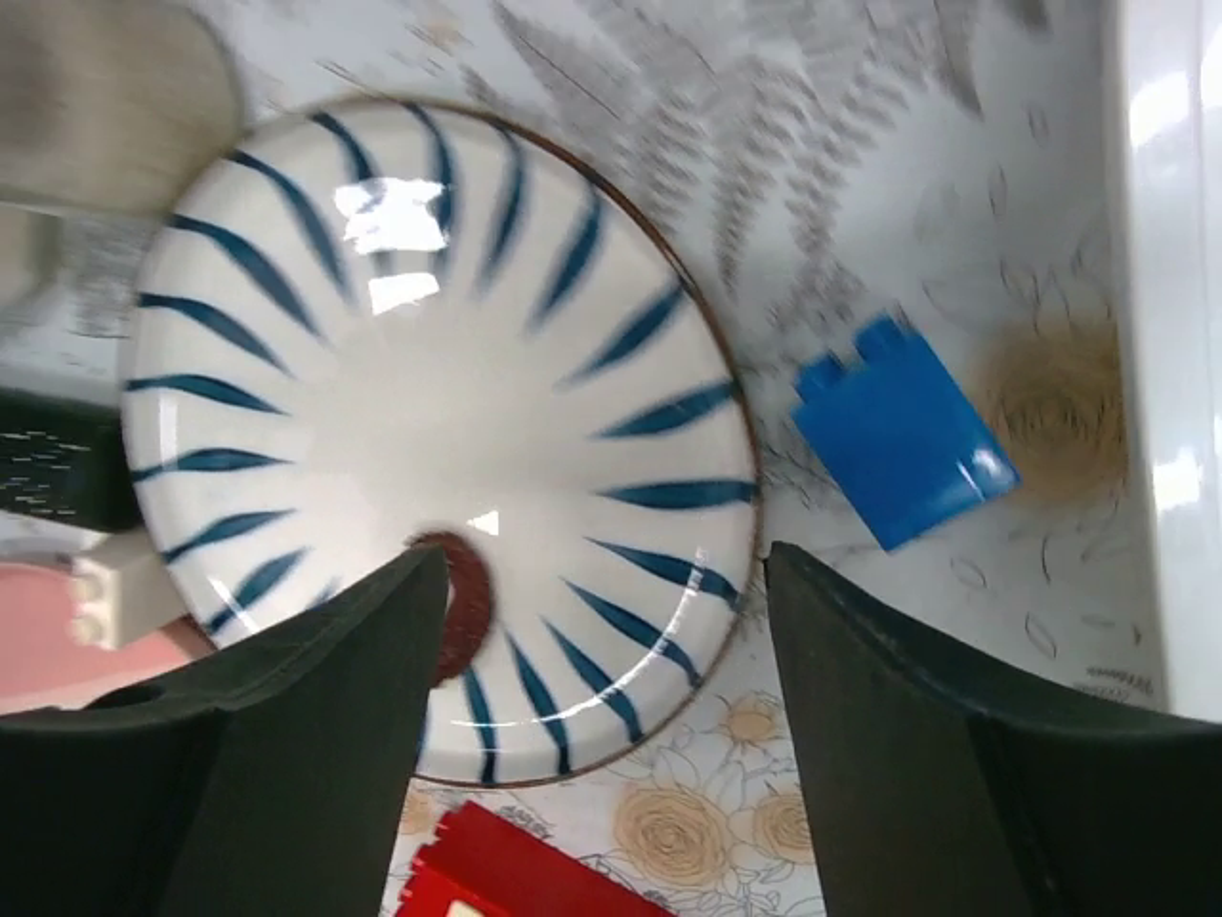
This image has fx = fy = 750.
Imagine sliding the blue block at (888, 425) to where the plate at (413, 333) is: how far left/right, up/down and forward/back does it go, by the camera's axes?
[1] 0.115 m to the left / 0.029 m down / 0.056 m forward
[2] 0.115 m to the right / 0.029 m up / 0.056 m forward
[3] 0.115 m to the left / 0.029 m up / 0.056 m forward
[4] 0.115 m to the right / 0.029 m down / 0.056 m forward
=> 3
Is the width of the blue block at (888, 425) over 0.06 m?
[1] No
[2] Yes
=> 1
